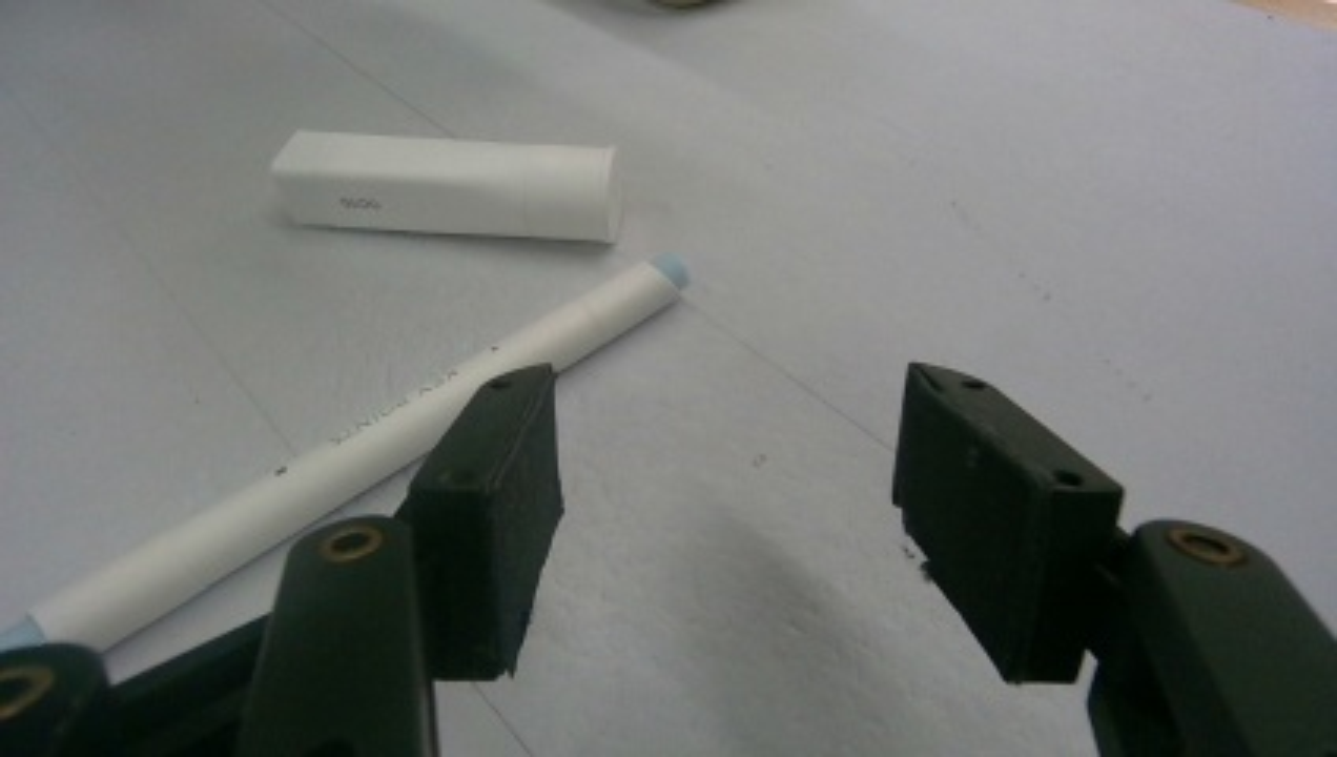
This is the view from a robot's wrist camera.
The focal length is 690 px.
### Work out how long the white eraser near (443, 187) is. A rough figure will do. Tell me briefly.
Roughly 89 mm.

### Report the depth value at the white pen near (379, 430). A rough figure will do. Tell me briefly.
Approximately 137 mm.

### How wide is the white eraser near (443, 187), so I know how far to open the claw? A rough figure will do. Tell me briefly.
Just about 24 mm.

### So how far away from us is the white eraser near (443, 187) in this picture? A rough figure will do. Tell me briefly.
173 mm from the camera.

